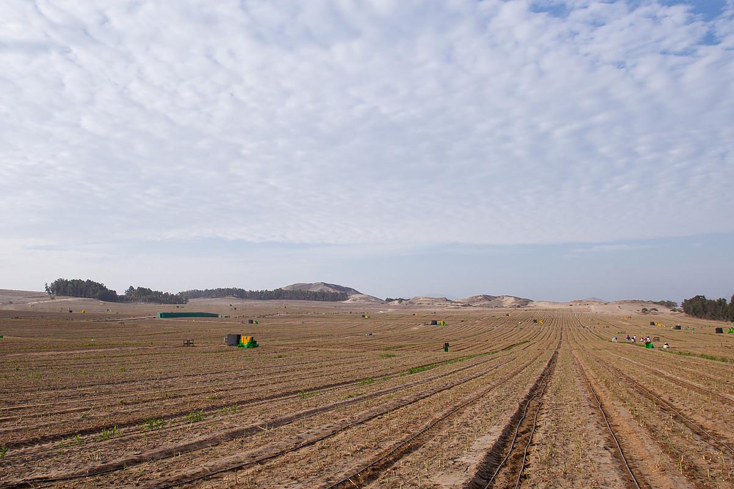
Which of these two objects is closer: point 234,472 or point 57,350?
point 234,472

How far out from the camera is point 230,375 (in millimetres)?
26883

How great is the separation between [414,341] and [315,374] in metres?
37.9

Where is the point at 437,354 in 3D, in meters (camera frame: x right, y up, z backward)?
(5.94, -10.67, -47.66)

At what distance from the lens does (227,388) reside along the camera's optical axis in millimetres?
21837

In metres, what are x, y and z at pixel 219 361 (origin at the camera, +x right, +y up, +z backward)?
(-11.24, -8.94, -35.01)

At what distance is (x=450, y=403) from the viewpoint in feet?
66.1

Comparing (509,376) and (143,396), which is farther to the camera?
(509,376)

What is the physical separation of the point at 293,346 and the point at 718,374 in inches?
1375

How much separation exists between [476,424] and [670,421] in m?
6.82

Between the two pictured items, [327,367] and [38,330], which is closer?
[327,367]

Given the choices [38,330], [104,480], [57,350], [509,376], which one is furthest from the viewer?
[38,330]

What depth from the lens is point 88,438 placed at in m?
12.1

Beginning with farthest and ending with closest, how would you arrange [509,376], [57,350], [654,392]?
1. [57,350]
2. [509,376]
3. [654,392]

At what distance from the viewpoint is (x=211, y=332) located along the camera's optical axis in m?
72.8

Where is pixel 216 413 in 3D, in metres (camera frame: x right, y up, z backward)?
(-5.37, -6.01, -16.24)

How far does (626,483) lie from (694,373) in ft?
88.5

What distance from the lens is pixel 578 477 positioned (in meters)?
11.7

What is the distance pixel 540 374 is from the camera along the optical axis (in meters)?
32.8

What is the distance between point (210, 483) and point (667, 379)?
2925 centimetres

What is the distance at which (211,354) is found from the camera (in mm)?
40293

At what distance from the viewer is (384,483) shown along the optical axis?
1025 centimetres

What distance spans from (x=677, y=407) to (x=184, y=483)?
19627mm
